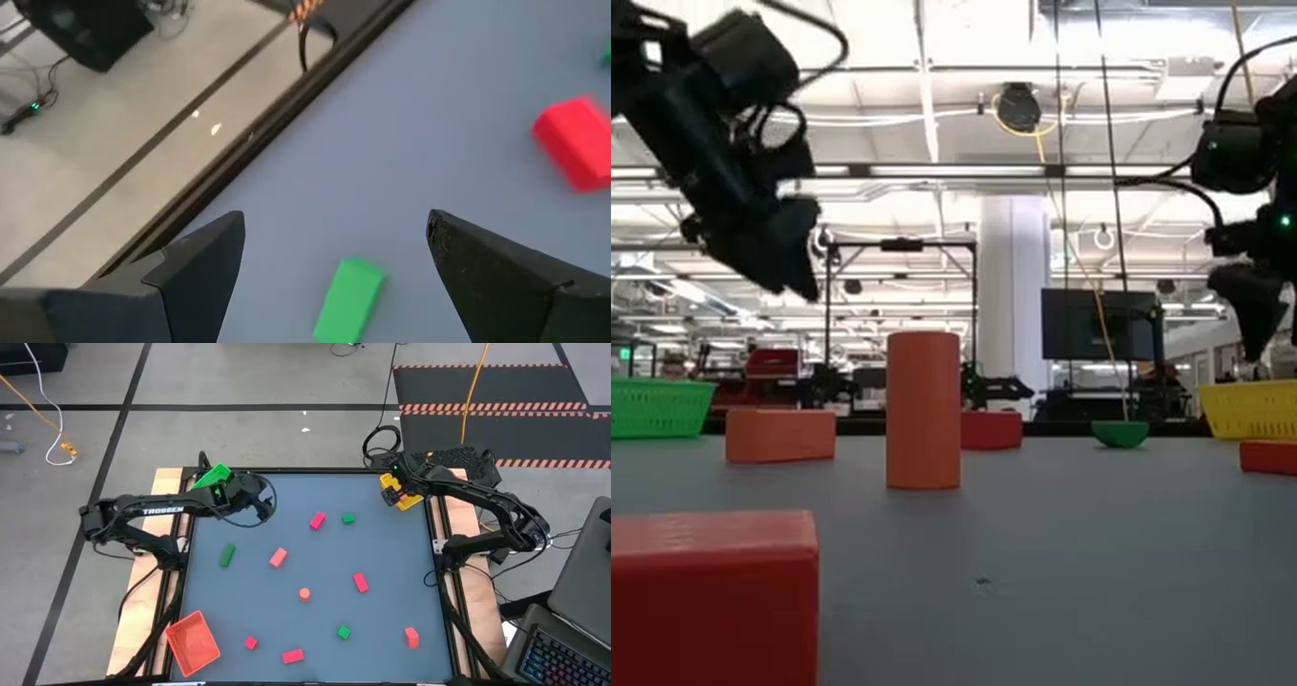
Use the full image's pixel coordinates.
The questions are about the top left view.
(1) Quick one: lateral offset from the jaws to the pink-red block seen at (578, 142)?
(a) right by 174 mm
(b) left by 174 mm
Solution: (a) right by 174 mm
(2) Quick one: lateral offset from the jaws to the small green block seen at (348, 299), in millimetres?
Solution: right by 18 mm
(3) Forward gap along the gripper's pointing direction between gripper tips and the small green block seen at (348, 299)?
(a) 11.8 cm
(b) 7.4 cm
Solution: (b) 7.4 cm
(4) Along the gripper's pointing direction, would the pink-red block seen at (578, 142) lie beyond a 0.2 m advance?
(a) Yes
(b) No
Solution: (b) No
